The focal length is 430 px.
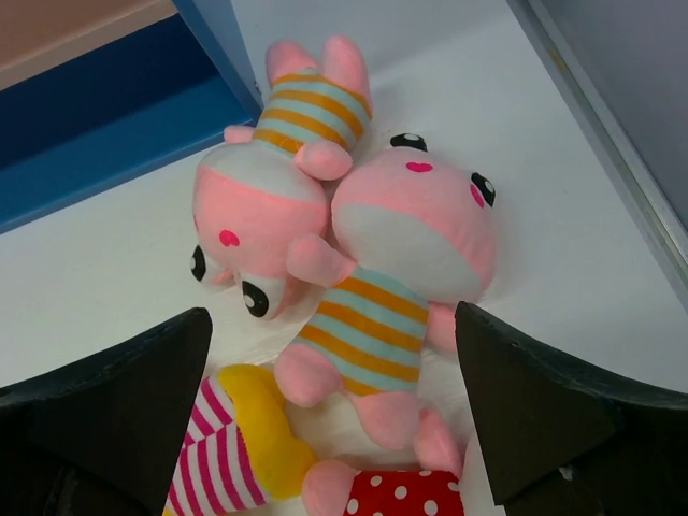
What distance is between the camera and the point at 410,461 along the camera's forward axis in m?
0.29

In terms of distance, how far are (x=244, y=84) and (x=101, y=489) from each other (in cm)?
30.8

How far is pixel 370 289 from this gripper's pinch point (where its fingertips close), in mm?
102

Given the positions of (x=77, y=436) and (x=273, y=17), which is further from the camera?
(x=273, y=17)

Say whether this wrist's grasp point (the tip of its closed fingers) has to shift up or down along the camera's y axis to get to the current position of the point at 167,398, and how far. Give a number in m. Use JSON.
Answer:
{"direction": "down", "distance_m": 0.018}

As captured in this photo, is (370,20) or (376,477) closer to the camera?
(376,477)

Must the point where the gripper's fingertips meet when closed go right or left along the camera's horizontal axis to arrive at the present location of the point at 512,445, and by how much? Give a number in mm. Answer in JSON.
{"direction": "right", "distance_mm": 44}

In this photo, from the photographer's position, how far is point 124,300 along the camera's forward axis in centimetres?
35.6

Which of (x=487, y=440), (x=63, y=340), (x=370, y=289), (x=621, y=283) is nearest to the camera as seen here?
(x=487, y=440)

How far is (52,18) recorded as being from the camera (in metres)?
0.26

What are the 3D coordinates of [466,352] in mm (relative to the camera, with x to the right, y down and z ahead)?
(38, 29, 136)

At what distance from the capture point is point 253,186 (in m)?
0.27

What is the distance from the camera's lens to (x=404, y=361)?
251 mm

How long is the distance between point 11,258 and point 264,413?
30.9cm

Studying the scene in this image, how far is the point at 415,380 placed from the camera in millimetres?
258

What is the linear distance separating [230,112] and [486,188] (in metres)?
0.23

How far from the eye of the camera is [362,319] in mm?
246

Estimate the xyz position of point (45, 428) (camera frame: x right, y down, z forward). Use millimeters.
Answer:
(-49, 27, 69)

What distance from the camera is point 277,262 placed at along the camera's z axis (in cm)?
28.0

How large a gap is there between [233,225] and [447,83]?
22.3cm

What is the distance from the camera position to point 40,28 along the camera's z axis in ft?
0.84

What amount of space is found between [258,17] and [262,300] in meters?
0.29

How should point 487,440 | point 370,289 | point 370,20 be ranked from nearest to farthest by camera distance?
point 487,440, point 370,289, point 370,20

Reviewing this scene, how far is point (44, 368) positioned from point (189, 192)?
189mm

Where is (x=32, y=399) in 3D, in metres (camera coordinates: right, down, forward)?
(-0.054, 0.024, 0.073)

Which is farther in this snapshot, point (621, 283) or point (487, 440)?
point (621, 283)

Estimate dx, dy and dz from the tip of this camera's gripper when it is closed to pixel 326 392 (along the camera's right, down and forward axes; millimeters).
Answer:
(-6, 55, 91)
